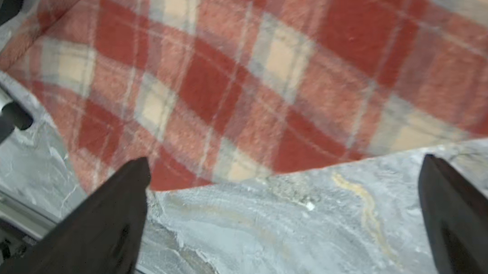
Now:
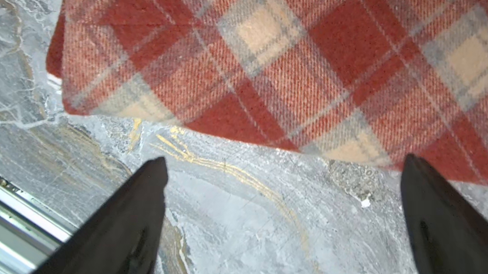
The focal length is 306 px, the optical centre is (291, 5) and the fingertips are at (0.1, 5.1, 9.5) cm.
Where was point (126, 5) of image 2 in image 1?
[86, 130]
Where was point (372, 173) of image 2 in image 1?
[300, 178]
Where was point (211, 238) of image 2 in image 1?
[230, 266]
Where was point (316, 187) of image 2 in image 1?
[270, 204]
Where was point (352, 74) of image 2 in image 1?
[210, 112]
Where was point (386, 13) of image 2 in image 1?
[217, 54]
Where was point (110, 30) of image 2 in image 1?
[85, 149]
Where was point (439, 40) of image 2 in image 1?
[254, 55]
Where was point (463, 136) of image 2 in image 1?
[298, 127]
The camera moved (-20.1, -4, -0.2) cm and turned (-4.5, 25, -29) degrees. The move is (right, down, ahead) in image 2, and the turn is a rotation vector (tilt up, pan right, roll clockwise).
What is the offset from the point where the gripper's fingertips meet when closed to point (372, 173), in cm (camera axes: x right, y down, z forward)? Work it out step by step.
In image 1: (300, 178)
Lens distortion: small
Without the rotation = (300, 178) rotated by (4.5, -25, 29) degrees = (74, 117)
Shift in x = 74 - 372 = -298 px
Pixels from centre = 74 - 291 = -217 px
Depth = (focal length × move right - pixels from centre × move ahead) / shift = (306 × (-20.1) - (-217) × (-0.2)) / (-298) = (-6150.6 - 43.4) / (-298) = -6194 / (-298) = 20.8 cm
Right of the camera ≈ 5.5 cm
Down from the camera ≈ 10.7 cm
Offset = (right, down, depth) - fingertips = (5.5, 10.7, 20.8) - (0.1, 5.1, 9.5) = (5.4, 5.6, 11.3) cm
Between the fingers? no
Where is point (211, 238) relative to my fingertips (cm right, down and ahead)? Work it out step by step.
In image 1: (230, 266)
Lens distortion: small
Without the rotation = (230, 266) rotated by (4.5, -25, 29) degrees = (-78, 189)
Shift in x = -78 - 211 = -289 px
Pixels from centre = -78 - 291 = -369 px
Depth = (focal length × move right - pixels from centre × move ahead) / shift = (306 × (-20.1) - (-369) × (-0.2)) / (-289) = (-6150.6 - 73.8) / (-289) = -6224.4 / (-289) = 21.5 cm
Right of the camera ≈ -5.6 cm
Down from the camera ≈ 15.3 cm
Offset = (right, down, depth) - fingertips = (-5.6, 15.3, 21.5) - (0.1, 5.1, 9.5) = (-5.7, 10.2, 12.0) cm
Between the fingers? no
